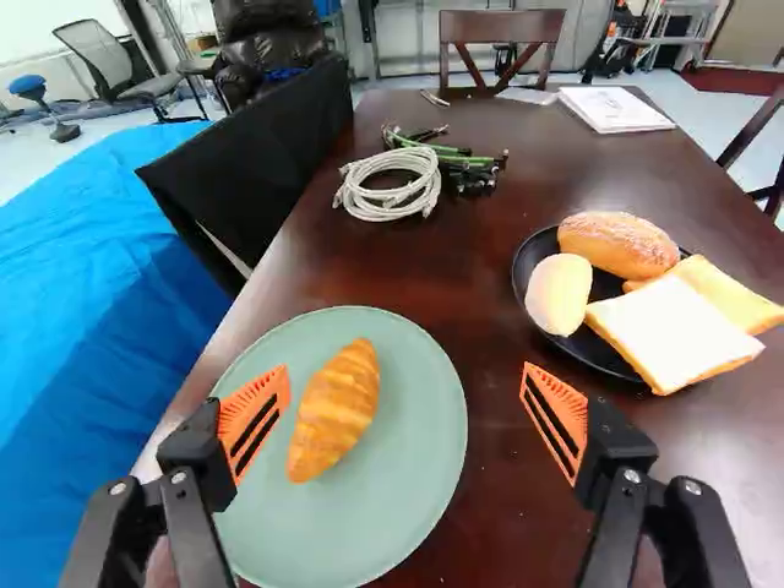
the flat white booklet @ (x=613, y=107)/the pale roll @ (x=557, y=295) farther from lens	flat white booklet
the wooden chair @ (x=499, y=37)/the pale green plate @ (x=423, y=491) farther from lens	wooden chair
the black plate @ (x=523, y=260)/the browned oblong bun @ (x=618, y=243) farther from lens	black plate
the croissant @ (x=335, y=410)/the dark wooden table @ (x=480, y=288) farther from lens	dark wooden table
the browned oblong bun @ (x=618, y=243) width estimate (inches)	3
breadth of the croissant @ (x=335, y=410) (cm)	7
